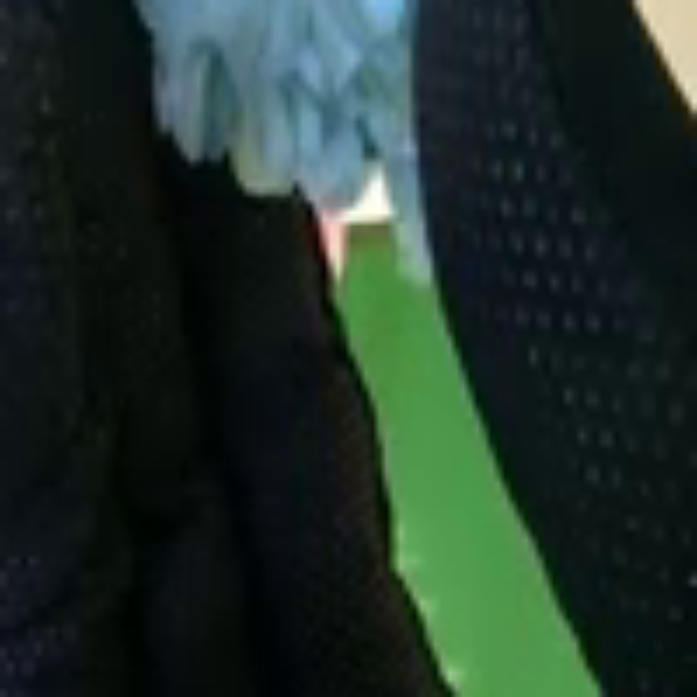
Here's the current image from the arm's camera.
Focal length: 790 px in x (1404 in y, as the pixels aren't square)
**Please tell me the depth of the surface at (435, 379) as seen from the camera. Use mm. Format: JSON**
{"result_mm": 791}

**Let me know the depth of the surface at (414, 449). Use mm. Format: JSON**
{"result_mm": 786}

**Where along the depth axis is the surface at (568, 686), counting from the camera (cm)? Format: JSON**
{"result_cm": 77.3}

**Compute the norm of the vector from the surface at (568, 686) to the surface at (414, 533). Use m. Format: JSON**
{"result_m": 0.158}

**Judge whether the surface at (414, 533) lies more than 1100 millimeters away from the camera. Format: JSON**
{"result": false}

